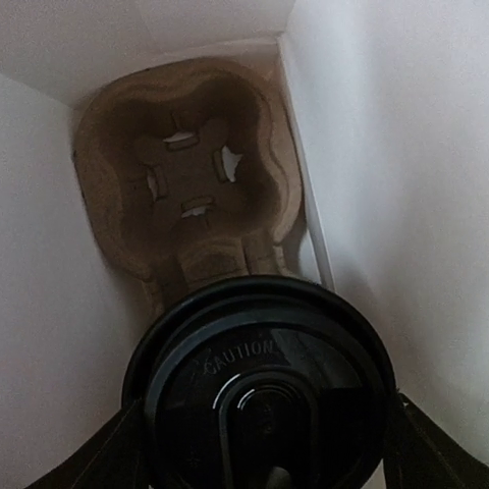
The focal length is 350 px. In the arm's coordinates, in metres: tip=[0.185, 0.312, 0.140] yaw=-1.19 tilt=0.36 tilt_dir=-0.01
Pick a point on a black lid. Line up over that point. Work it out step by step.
Black lid: at (264, 379)
Where the gripper would land: (267, 420)
Gap right in the image ≈ -0.002 m
Gap up in the image ≈ 0.017 m
Image right, in the arm's axes = (cos(yaw), sin(yaw)) = (cos(-1.19), sin(-1.19)) = (0.372, -0.928)
Image up, in the arm's axes = (-sin(yaw), cos(yaw)) = (0.928, 0.372)
Move = gap right · image right + gap up · image up = -0.002 · (0.372, -0.928) + 0.017 · (0.928, 0.372) = (0.015, 0.008) m
Target = tip + move = (0.185, 0.312) + (0.015, 0.008) = (0.200, 0.320) m
Distance to move = √(0.015² + 0.008²) = 0.017 m
Lined up already (within 0.02 m)? 0.017 < 0.02, so yes
